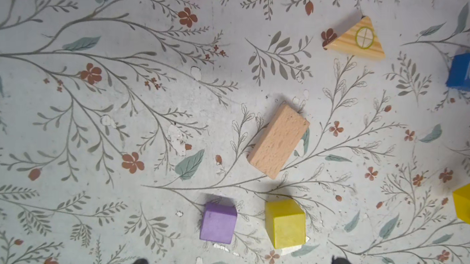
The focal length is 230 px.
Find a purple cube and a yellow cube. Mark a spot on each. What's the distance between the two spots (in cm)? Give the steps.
Purple cube: pixel (219, 221), depth: about 20.8 cm
Yellow cube: pixel (283, 212), depth: about 20.7 cm
Difference across the image: about 5.9 cm
Depth difference = 20.8 - 20.7 = 0.1 cm
Total distance = sqrt(difference across the image^2 + depth difference^2) = sqrt(5.9^2 + 0.1^2) = 5.9 cm
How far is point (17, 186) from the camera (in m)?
0.193
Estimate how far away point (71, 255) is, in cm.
20.9
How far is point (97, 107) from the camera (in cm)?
19.2
